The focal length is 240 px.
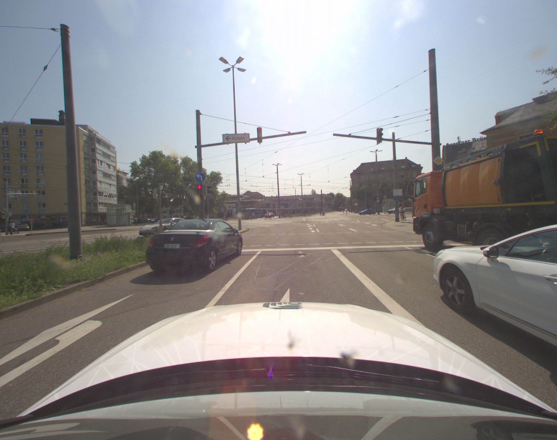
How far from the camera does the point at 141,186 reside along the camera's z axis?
6338cm

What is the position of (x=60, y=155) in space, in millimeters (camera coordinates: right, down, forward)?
(-49058, -14340, 53660)

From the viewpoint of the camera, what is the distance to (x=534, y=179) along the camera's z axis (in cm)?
548

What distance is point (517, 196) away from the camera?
577 centimetres

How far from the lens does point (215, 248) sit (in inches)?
261

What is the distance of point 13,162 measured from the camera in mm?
51736

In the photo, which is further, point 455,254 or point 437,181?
point 437,181

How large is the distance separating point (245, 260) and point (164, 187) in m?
67.0

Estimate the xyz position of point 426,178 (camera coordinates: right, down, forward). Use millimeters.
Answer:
(5782, -1601, 9303)

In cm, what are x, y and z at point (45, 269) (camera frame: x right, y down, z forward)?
(-475, 99, 494)

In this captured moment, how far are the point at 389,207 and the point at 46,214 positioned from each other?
8766cm

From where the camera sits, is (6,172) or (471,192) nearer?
(471,192)

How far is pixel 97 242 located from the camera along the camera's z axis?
8.93 meters

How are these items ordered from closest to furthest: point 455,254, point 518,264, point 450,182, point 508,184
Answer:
point 518,264 < point 455,254 < point 508,184 < point 450,182

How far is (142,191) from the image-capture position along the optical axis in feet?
205

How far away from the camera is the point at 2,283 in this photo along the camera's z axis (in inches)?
191

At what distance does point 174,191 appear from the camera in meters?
71.6

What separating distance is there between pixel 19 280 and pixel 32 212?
6841cm

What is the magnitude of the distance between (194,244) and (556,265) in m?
6.06

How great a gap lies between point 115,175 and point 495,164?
290ft

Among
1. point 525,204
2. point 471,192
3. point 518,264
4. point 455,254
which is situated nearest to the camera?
point 518,264

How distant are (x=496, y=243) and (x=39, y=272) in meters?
7.85

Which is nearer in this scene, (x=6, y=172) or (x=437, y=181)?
(x=437, y=181)
